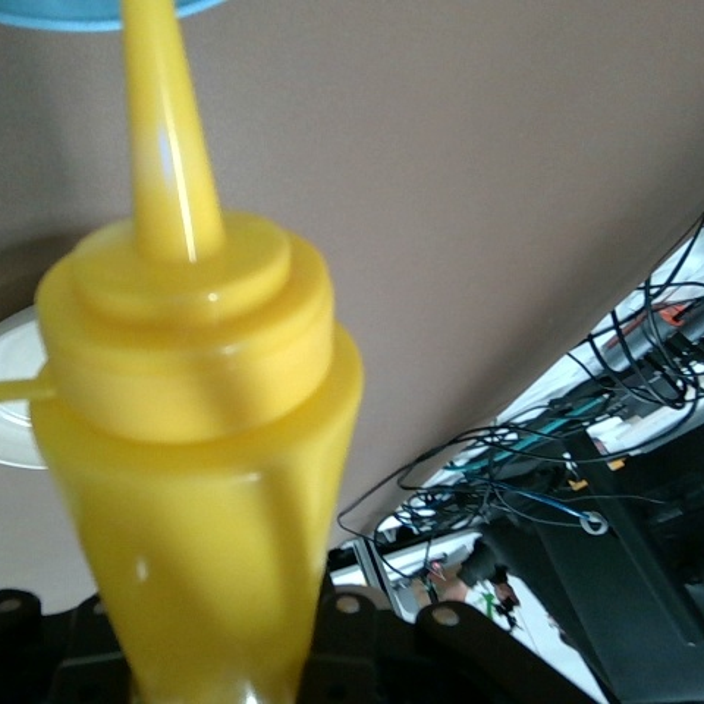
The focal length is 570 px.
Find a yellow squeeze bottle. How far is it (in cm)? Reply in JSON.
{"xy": [203, 370], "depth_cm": 6.7}
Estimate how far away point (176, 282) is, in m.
0.067
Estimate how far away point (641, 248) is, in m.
0.484
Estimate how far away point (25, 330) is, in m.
0.297
